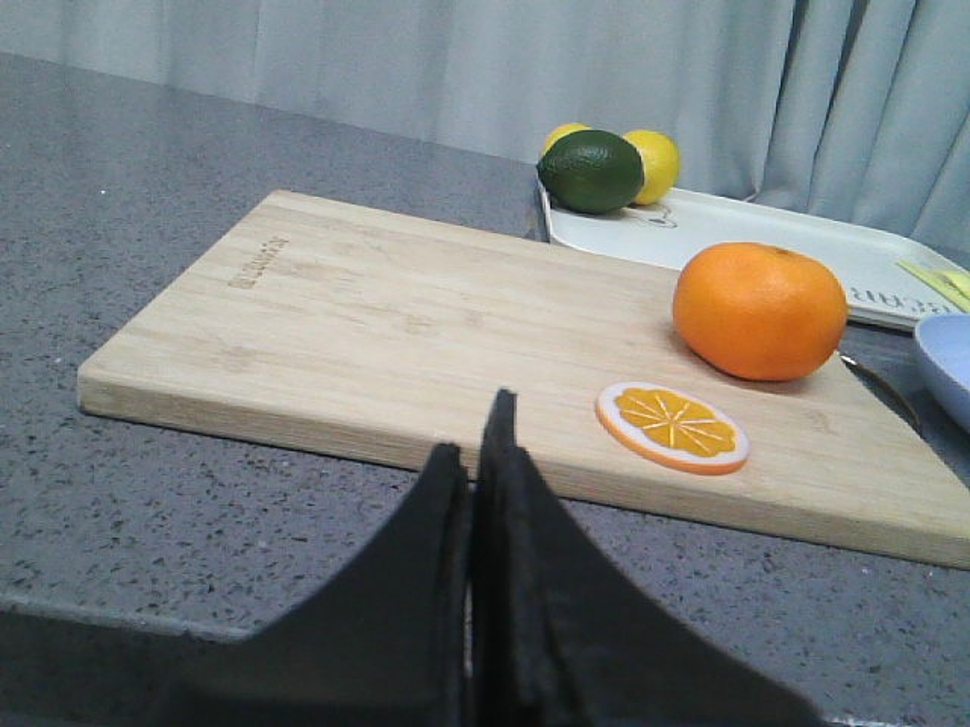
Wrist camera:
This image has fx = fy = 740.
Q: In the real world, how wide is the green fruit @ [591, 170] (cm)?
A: 7.1 centimetres.
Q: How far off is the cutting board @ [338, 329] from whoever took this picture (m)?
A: 0.308 metres.
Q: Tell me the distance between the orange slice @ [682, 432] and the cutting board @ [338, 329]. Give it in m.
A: 0.143 metres.
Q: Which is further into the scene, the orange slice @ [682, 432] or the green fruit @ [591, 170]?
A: The green fruit.
